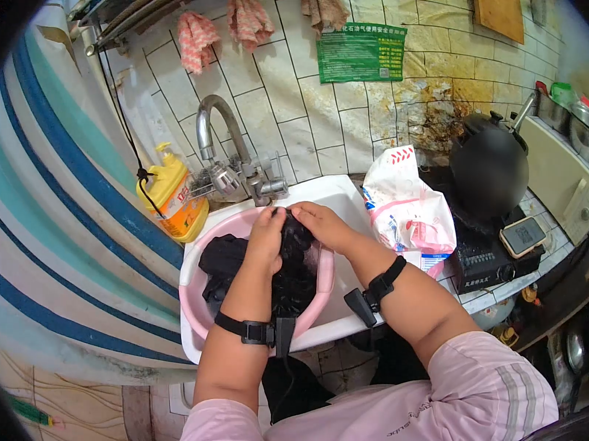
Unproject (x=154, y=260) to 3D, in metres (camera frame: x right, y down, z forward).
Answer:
(-0.386, 0.105, 0.530)

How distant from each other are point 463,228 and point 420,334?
0.282m

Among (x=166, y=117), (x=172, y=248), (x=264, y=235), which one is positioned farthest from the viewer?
(x=172, y=248)

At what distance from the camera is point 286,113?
1.583 feet

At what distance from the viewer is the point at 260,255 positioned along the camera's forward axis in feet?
1.169

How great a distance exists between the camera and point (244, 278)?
0.338 metres

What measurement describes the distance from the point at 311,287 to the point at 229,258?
0.627 ft

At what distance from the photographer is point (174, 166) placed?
19.52 inches

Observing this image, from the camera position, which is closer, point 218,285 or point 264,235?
point 264,235

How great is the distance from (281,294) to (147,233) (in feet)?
1.128

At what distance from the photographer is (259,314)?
31.9cm

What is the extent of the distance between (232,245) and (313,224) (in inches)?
8.10

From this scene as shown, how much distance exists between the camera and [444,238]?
0.378m

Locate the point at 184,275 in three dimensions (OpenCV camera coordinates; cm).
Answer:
(-26.0, 12.5, 47.5)

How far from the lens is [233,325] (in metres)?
0.300

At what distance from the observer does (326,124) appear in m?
0.506

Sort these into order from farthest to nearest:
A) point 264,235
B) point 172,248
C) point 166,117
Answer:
point 172,248, point 166,117, point 264,235

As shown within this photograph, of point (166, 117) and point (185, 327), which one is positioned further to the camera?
point (166, 117)

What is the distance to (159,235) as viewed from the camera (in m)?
0.491

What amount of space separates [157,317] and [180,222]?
0.238 m

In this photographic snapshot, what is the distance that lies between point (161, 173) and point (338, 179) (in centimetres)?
47.4

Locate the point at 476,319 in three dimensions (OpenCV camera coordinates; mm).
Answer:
(627, 339, 536)

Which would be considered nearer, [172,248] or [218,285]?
[218,285]
